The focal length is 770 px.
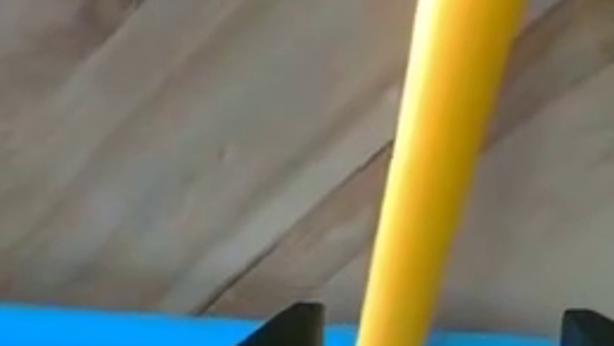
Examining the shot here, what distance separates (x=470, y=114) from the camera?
11.3cm

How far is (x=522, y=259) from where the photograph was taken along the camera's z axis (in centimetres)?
13.5

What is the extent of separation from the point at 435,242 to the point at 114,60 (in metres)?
0.060

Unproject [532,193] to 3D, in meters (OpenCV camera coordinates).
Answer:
(0.039, 0.004, 0.131)

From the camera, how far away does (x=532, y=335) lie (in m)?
0.139

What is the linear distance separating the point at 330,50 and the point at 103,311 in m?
0.064

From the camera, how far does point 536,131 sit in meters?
0.127

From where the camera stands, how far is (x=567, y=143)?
0.418 feet

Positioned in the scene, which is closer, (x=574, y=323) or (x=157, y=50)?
(x=574, y=323)

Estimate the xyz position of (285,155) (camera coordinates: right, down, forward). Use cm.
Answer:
(-0.3, -0.3, 13.2)

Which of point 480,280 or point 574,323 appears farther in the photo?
point 480,280

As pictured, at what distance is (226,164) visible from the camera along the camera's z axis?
0.438 ft

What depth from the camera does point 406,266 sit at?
11.8 centimetres

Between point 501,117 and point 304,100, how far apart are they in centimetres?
3.3

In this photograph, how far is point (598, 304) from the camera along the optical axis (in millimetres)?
136

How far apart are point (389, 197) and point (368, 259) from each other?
2.2 cm

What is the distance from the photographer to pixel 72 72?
130mm

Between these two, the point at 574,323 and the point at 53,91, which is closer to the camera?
the point at 574,323

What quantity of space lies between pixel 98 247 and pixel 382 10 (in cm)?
6.5

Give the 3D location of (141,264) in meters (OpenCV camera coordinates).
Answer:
(-0.030, 0.017, 0.141)
